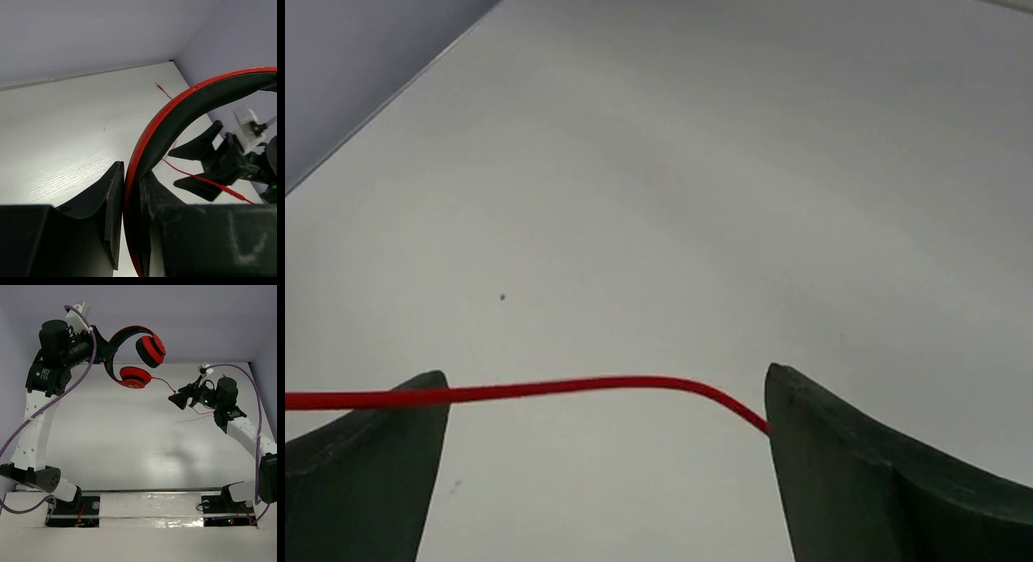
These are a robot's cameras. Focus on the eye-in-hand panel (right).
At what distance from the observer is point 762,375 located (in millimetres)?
383

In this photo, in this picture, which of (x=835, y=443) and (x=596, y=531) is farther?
(x=596, y=531)

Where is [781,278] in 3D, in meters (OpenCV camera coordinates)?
(0.078, -0.002, 0.414)

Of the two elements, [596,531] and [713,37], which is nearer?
[596,531]

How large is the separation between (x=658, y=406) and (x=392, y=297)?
26.7 centimetres

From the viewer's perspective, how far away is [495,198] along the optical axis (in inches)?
21.67

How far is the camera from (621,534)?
360 millimetres

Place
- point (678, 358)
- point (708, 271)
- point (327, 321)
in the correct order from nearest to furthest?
point (678, 358) < point (708, 271) < point (327, 321)

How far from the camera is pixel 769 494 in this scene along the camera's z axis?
0.345m

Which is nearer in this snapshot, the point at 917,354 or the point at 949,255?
the point at 917,354

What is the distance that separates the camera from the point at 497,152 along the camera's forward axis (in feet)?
1.912

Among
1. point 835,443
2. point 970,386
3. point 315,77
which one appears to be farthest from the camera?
point 315,77

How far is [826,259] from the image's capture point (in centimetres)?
41.1

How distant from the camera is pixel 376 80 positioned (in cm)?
73.9

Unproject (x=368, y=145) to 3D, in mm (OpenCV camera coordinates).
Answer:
(-305, -142, 662)

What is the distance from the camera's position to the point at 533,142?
1.878ft

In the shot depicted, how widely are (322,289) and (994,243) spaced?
20.99 inches

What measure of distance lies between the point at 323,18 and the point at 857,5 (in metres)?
0.542

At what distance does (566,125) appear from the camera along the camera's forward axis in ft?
1.874

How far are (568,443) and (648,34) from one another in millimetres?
388

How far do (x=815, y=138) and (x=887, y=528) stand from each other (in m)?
0.415

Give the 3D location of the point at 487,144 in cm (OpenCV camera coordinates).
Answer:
(-16.0, -12.7, 59.5)

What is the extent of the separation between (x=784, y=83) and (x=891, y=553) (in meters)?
0.470
